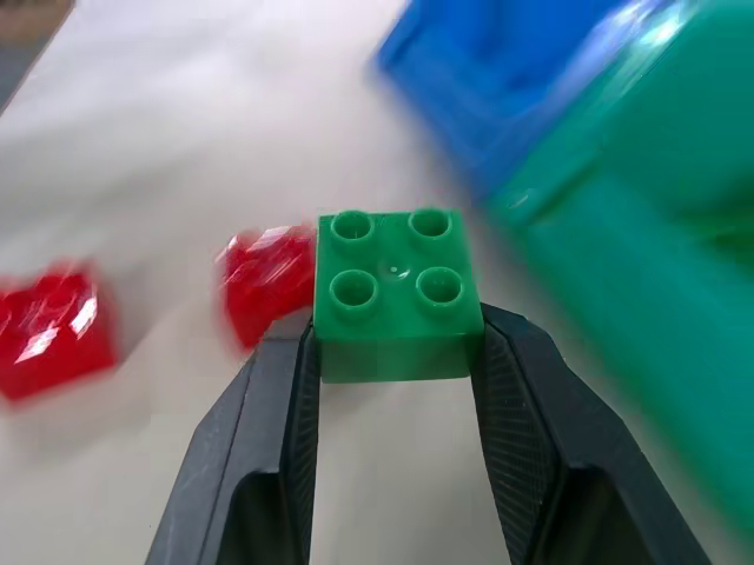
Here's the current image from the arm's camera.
Question: Set the gripper width for the green block located at [397, 293]: how wide is it? (in meters)
Answer: 0.031

Question: How far away does the green block located at [397, 293] sit from the point where this was shot? (in meters)
Answer: 0.089

